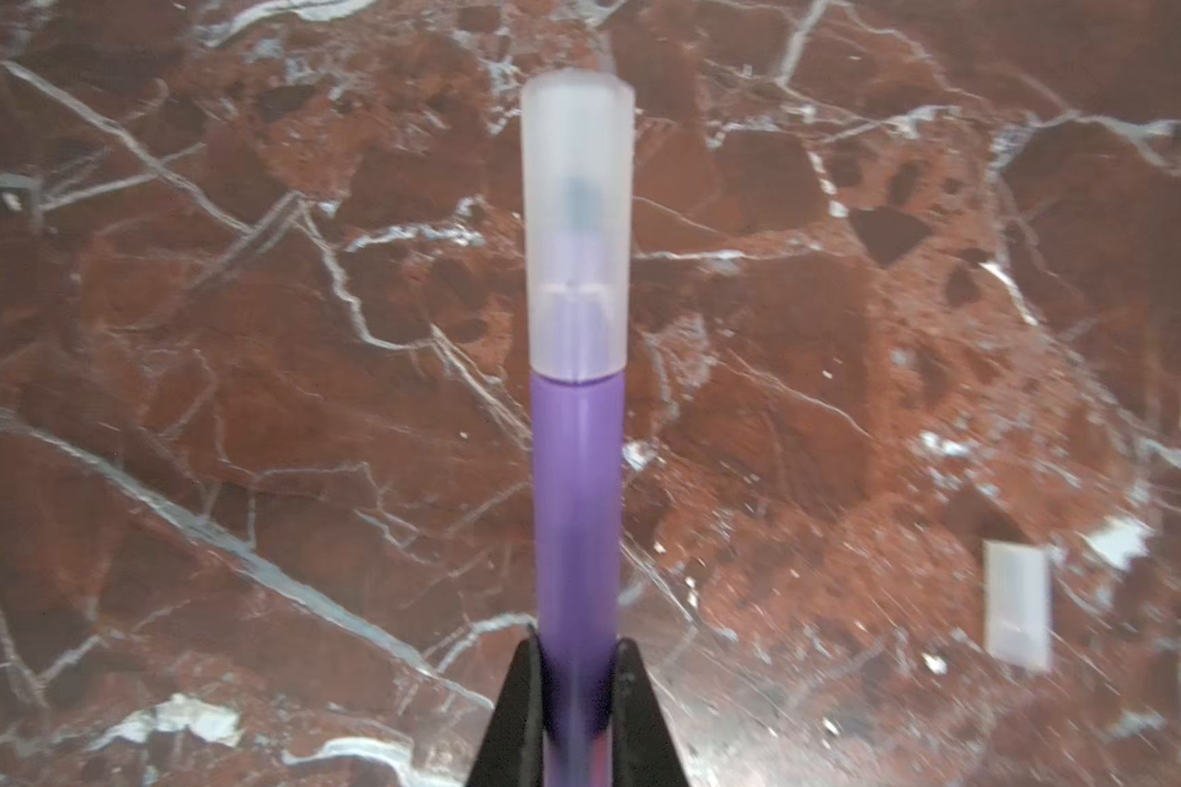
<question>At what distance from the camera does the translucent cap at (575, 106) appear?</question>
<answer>The translucent cap at (575, 106) sits about 5.7 centimetres away.</answer>
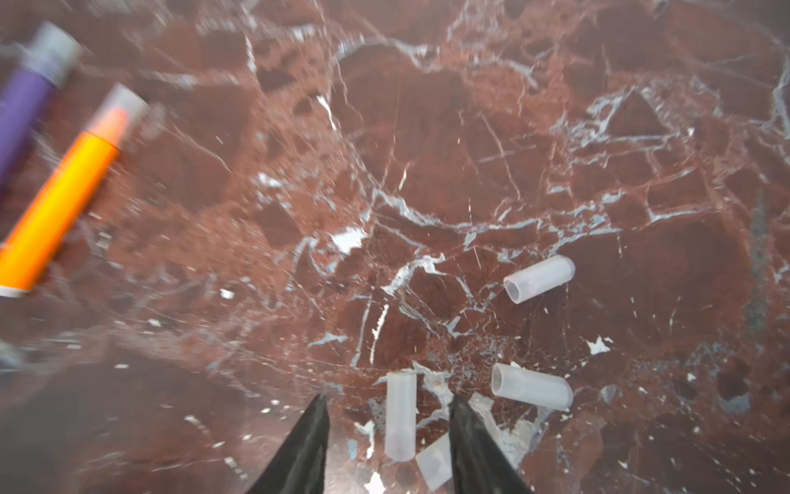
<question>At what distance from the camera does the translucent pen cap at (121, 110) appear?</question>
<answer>The translucent pen cap at (121, 110) sits about 18.5 centimetres away.</answer>
